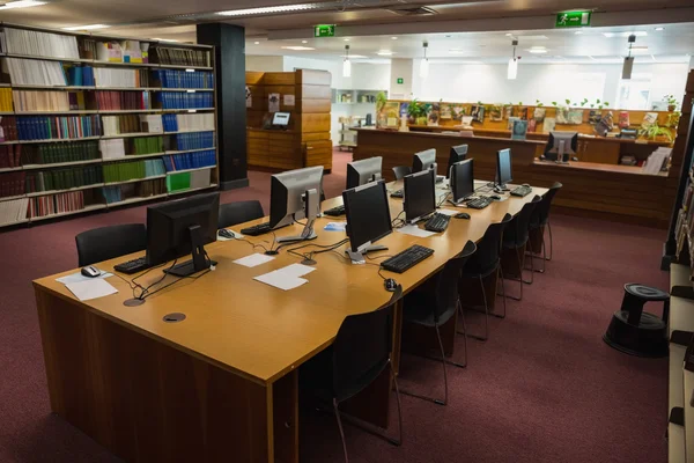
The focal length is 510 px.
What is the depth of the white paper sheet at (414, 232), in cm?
390.8
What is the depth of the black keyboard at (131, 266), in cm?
284.8
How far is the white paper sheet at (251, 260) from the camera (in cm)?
311.9
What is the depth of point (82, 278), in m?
2.696
